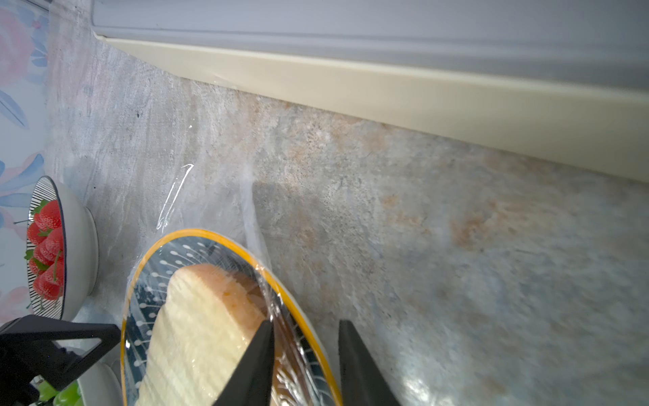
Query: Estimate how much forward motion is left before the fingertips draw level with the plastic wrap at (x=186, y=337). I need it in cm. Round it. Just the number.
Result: 2
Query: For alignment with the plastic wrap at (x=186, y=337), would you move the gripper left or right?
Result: left
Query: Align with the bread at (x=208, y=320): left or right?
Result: left
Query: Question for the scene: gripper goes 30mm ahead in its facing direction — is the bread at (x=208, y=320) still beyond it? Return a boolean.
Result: false
